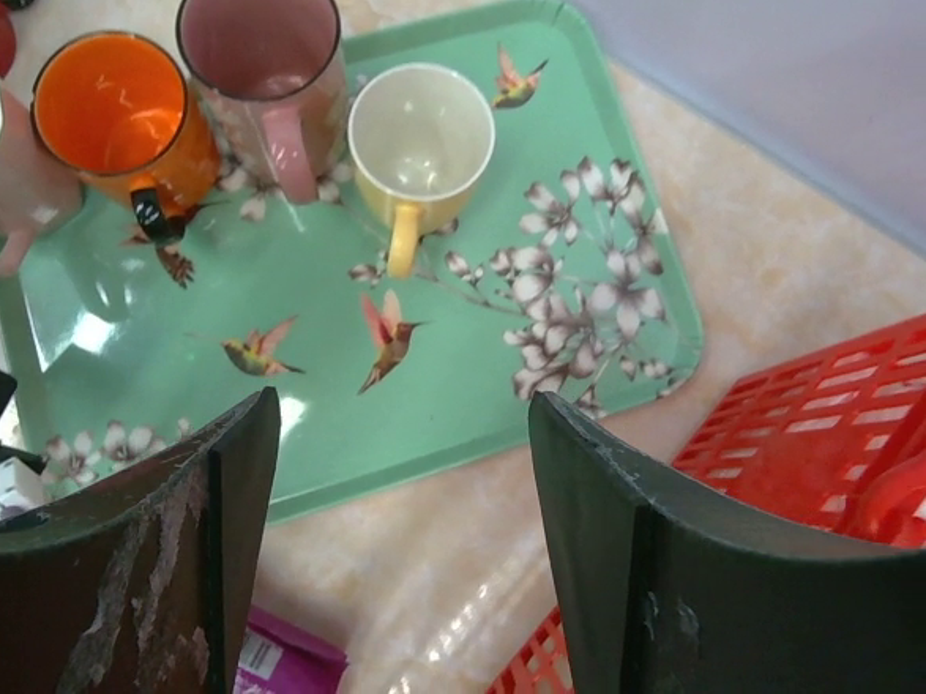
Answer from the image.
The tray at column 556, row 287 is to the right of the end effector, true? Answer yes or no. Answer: Yes.
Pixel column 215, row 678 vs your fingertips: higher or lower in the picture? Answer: Lower.
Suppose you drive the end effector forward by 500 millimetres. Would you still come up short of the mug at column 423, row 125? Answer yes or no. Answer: No.
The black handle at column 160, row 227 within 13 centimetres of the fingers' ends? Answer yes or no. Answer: No.
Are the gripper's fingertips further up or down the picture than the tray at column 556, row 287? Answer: Down.
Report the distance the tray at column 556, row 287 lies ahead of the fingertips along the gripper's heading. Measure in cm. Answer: 21.7
